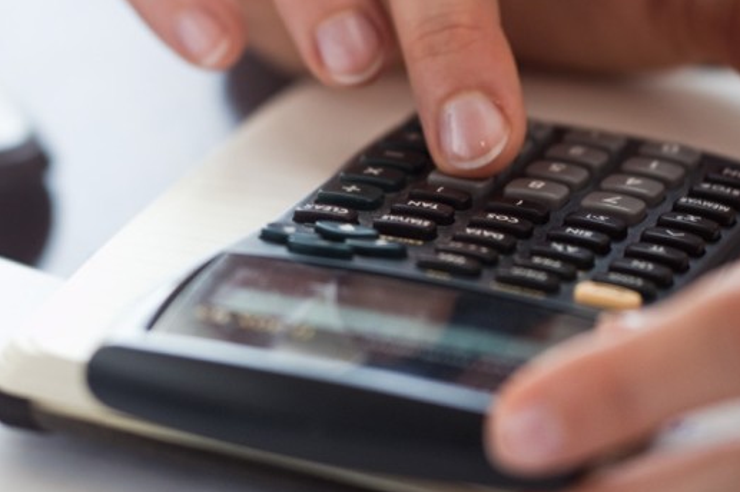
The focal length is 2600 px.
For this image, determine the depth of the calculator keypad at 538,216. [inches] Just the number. 17.2
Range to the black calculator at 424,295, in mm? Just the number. 408
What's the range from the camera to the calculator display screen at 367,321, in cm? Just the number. 39.9
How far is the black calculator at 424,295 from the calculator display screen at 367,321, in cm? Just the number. 1.4
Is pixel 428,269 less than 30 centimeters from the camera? no
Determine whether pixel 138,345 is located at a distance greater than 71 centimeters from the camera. no
